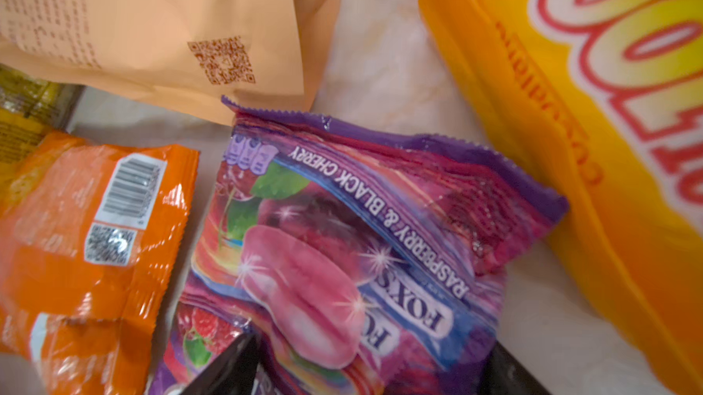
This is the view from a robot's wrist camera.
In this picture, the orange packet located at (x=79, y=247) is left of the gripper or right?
left
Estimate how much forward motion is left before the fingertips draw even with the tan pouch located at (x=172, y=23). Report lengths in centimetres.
5.4
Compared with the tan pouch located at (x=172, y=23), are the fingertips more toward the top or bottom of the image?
bottom
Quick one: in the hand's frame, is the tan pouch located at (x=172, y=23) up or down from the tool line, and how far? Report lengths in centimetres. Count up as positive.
9.8
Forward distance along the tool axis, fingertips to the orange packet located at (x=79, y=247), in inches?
1.3
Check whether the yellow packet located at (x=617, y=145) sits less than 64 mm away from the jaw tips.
nope
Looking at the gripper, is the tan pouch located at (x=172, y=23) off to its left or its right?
left
